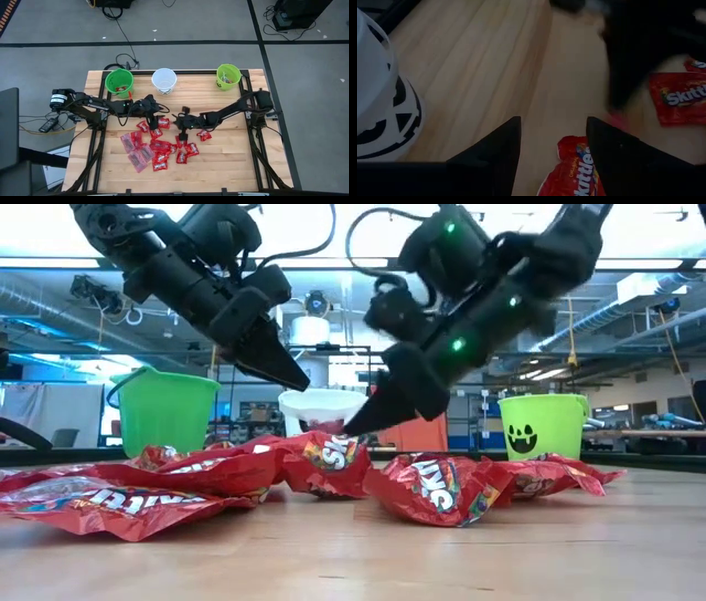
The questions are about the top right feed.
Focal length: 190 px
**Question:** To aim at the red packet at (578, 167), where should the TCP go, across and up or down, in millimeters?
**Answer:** right by 26, down by 68

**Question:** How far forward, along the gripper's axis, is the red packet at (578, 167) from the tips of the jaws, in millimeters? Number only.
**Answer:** 44

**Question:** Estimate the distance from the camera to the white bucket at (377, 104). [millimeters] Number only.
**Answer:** 153

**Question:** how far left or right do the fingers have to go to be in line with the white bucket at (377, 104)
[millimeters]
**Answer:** left by 145

